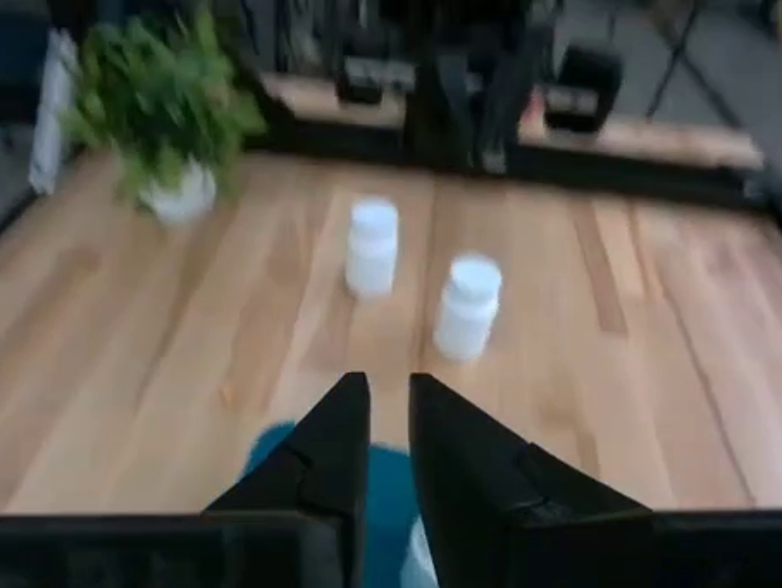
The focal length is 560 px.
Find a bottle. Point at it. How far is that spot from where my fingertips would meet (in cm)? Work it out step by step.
Where the fingertips would meet: at (399, 404), depth ≈ 10.9 cm
Bottle: at (471, 294), depth ≈ 37.7 cm
Ahead = object depth - fingertip depth = 37.7 - 10.9 = 26.8 cm
Right of the fingertips ≈ 7.4 cm
Down from the fingertips ≈ -2.8 cm
Distance = √(ahead² + right² + down²) = √(26.8² + 7.4² + (-2.8)²) = 27.9 cm
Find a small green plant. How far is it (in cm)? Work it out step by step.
Position in the image: (161, 109)
Edge pixels: (66, 116), (243, 91)
Size in pixels = √((243 - 66)² + (116 - 91)²) = 179 px
Physical size ≈ 14.4 cm
Distance from the camera = focal length · physical size / size in pixels = 560 · 14.4 / 179 = 45.1 cm
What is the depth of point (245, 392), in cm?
38.9
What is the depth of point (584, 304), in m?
0.469
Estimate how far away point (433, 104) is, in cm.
34.5
